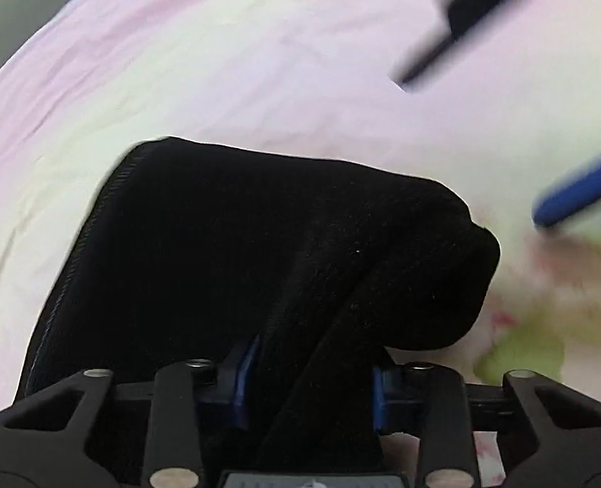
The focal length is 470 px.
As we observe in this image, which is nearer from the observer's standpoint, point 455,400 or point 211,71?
point 455,400

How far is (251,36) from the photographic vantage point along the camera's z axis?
1.136 feet

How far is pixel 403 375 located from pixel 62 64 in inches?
24.79

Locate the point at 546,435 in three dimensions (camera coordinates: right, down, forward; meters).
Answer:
(0.040, 0.032, 0.064)

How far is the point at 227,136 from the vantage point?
0.880 ft

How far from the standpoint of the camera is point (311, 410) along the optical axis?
11.3 cm

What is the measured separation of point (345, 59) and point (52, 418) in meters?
0.251

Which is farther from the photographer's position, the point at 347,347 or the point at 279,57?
the point at 279,57

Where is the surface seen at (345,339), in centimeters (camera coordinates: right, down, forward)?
(1.2, 2.4, 11.7)

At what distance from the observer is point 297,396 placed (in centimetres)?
11.5

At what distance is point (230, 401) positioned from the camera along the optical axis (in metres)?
0.096

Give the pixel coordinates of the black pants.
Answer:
(248, 241)

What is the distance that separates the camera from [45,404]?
7.8 cm

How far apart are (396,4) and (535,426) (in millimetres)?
297

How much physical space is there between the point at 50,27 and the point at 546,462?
82.4cm

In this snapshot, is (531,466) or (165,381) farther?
(165,381)

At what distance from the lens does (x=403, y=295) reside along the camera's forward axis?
12.0 cm

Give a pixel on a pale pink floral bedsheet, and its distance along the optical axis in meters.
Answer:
[248, 34], 0.350 meters

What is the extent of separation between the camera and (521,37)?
21.6cm
